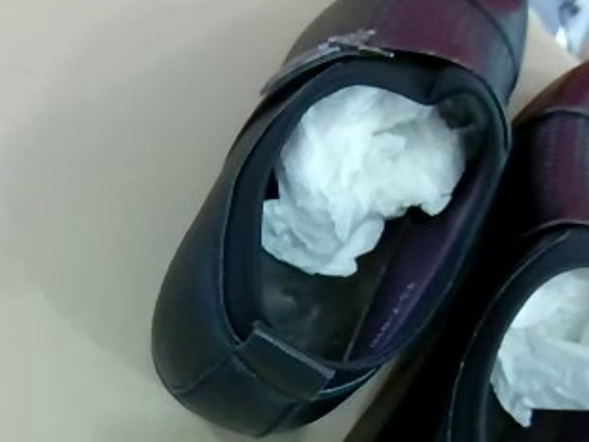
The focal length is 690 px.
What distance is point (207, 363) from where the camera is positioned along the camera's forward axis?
19.4 centimetres

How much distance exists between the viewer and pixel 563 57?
14.42 inches

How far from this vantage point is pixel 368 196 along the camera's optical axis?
0.241 m

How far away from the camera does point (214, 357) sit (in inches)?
7.51

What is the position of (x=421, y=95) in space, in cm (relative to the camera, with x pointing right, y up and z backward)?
(4.2, 4.1, -22.1)

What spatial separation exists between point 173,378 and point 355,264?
0.077 metres

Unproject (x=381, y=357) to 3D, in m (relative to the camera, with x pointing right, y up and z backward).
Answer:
(0.026, -0.038, -0.194)

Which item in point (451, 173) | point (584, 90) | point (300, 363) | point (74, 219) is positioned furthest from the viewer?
point (584, 90)

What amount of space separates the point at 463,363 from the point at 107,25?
0.201 meters

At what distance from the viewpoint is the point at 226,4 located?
12.06 inches

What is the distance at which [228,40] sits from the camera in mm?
301

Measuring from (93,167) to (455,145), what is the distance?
139mm

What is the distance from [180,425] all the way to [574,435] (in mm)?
148

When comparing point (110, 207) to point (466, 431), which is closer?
point (466, 431)

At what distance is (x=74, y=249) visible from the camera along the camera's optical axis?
256 millimetres

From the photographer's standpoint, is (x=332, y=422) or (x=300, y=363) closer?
(x=300, y=363)

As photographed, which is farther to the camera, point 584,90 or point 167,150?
point 584,90

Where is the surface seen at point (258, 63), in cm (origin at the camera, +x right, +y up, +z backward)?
(-1.5, 7.0, -30.3)

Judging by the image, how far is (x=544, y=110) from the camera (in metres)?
0.304

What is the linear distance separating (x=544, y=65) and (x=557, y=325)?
0.561ft

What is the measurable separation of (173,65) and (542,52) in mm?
205

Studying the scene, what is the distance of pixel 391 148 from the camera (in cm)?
23.8

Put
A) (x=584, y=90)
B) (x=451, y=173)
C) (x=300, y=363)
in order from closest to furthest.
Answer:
1. (x=300, y=363)
2. (x=451, y=173)
3. (x=584, y=90)
